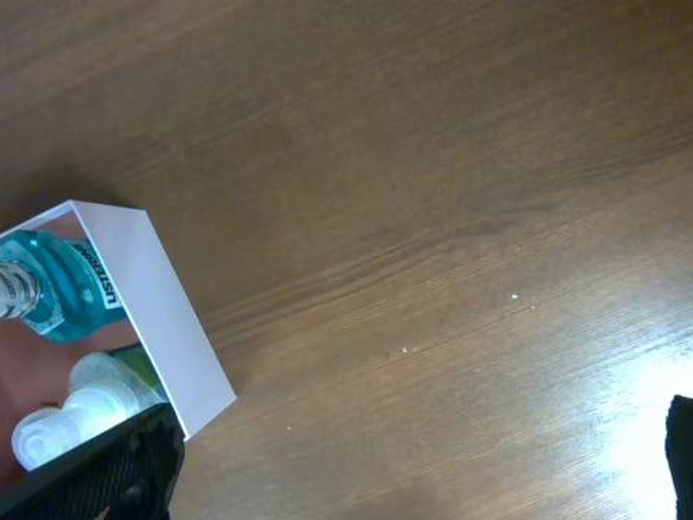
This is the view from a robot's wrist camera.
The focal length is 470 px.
- how far sideways is the bottle seen at 42,283 from the tool tip
(a) right by 8.9in
(b) left by 8.9in
- b
- please estimate depth for the bottle seen at 42,283
(a) 18.4in
(b) 30.2in
(c) 11.2in
(d) 49.5in
- c
